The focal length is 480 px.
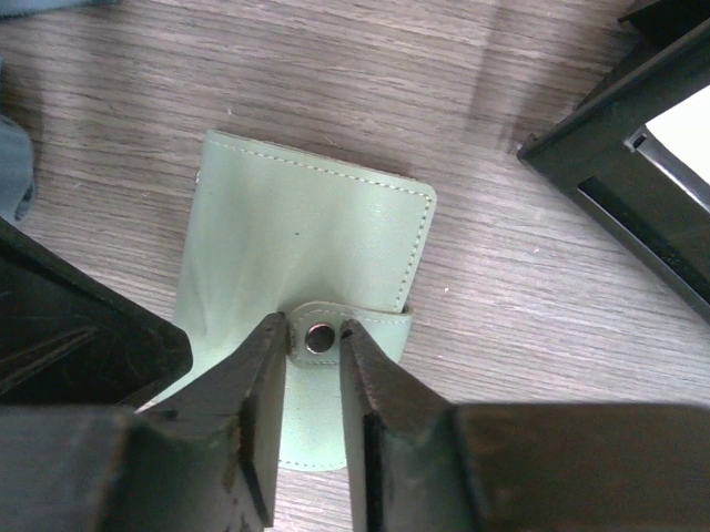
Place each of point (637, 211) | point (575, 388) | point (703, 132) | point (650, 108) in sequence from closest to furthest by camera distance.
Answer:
point (650, 108) → point (637, 211) → point (703, 132) → point (575, 388)

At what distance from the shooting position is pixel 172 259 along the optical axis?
17.2 cm

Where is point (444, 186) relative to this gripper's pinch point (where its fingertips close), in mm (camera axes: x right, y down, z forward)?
(43, -47, 16)

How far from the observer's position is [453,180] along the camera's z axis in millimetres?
164

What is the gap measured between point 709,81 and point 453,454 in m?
0.099

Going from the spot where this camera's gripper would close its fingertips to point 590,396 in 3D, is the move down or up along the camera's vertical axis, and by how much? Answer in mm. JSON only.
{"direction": "down", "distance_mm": 28}

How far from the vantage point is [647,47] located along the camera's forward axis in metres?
0.144

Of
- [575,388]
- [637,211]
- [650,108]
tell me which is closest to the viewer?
[650,108]

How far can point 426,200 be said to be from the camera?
14.7 cm

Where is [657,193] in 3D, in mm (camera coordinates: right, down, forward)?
(74, -18, 123)

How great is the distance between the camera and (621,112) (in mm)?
110

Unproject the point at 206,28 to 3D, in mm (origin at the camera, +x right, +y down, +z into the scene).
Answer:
(-48, -77, 153)

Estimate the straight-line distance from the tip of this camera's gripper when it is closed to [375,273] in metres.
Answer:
0.027

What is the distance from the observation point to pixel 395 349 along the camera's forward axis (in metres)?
0.160

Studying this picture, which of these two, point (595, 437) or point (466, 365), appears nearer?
point (595, 437)

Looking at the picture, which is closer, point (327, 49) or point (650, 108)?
point (650, 108)

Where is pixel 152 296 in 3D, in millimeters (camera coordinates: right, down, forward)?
(-77, 12, 176)

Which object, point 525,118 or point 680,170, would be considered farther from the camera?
point 525,118

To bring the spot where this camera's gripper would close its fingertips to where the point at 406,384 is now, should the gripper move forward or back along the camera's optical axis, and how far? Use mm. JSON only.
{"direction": "back", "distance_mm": 56}

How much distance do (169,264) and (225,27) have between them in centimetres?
8.4

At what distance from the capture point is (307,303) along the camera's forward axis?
148 millimetres

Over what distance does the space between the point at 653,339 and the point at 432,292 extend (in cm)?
8.0

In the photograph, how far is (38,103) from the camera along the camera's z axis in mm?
159

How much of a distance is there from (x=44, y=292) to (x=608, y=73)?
0.556 feet

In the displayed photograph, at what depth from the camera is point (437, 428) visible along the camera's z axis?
0.041 m

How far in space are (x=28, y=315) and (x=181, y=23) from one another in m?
0.107
